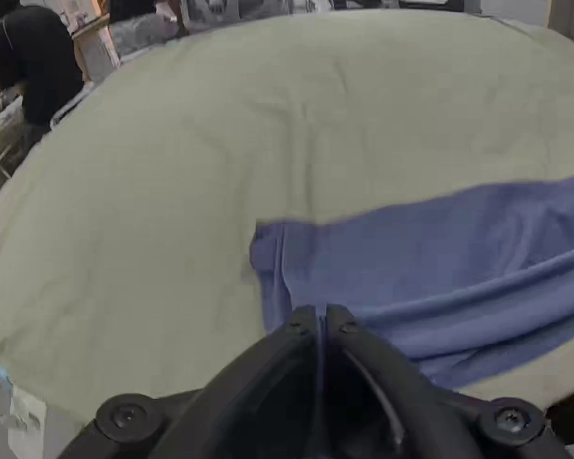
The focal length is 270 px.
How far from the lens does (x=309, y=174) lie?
0.25m

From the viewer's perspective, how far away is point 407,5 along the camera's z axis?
6.227 ft

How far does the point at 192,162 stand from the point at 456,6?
3.12 meters

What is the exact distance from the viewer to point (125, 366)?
0.17 meters

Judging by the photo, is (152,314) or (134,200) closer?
(152,314)

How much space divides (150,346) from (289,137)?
250mm

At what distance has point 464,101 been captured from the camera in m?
0.29

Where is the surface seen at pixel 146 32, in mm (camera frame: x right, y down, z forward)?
(-778, -985, 1033)

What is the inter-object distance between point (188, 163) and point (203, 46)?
0.64 m

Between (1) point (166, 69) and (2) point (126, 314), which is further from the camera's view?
(1) point (166, 69)

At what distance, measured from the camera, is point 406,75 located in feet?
1.15

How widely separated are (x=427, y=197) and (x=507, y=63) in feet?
1.58

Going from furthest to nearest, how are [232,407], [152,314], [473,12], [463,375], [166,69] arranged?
1. [473,12]
2. [166,69]
3. [152,314]
4. [463,375]
5. [232,407]

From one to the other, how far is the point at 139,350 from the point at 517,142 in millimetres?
436

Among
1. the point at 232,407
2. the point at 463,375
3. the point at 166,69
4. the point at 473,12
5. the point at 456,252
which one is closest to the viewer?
the point at 232,407

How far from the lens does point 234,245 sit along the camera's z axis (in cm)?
22.2

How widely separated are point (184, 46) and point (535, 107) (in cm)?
100.8

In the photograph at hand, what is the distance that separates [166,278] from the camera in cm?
21.3

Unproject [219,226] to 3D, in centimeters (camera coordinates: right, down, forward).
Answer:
(-6.0, -0.2, 23.6)

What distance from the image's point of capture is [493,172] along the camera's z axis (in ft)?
0.69

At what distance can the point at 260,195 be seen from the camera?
0.818ft

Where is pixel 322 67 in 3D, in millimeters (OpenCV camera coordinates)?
(57, -283, 411)

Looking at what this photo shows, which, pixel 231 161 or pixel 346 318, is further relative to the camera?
pixel 231 161
